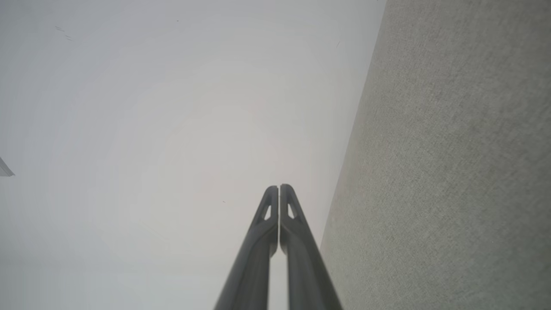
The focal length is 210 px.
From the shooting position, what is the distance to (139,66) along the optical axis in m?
0.47

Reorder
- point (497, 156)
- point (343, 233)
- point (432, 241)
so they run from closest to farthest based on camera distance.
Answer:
point (497, 156) → point (432, 241) → point (343, 233)

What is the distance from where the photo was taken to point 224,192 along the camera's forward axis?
64.3 centimetres

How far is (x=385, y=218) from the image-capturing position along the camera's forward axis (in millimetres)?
242

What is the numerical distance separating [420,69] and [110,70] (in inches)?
23.07

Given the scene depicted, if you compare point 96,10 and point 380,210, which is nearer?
point 380,210

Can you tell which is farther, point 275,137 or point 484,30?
point 275,137

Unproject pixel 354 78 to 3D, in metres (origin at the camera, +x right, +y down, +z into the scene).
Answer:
(0.192, -0.185, 0.513)

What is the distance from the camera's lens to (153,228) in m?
0.68

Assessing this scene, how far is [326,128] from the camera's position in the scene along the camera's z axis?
573 mm

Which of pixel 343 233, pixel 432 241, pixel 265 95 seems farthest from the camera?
pixel 265 95

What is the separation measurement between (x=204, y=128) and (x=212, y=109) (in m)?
0.06

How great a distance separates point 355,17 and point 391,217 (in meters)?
0.43

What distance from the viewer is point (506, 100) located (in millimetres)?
116

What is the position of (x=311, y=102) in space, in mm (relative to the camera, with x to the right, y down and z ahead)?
(93, -133, 540)

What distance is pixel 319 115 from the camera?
556 mm

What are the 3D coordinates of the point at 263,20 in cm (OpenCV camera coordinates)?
(-2.4, -28.8, 45.0)

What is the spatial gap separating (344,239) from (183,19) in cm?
54.2

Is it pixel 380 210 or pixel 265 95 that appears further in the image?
pixel 265 95

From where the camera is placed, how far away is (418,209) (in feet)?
0.62

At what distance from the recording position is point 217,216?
2.229 feet

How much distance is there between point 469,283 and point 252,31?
513 millimetres

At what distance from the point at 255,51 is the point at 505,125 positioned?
45.7 centimetres
